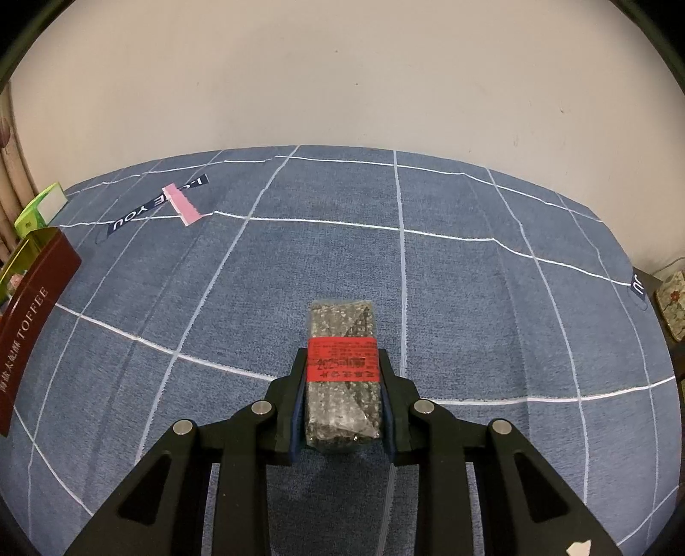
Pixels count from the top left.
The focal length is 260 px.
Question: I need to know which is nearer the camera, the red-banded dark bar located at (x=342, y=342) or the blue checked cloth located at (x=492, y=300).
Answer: red-banded dark bar

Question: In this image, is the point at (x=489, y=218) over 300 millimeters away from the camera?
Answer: No

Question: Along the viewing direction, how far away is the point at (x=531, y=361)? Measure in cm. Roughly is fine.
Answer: 12

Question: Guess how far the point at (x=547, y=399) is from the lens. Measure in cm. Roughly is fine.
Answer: 11

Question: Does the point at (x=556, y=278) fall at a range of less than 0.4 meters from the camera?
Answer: Yes

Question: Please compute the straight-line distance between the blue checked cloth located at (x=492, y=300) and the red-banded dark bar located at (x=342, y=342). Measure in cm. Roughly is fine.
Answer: 11

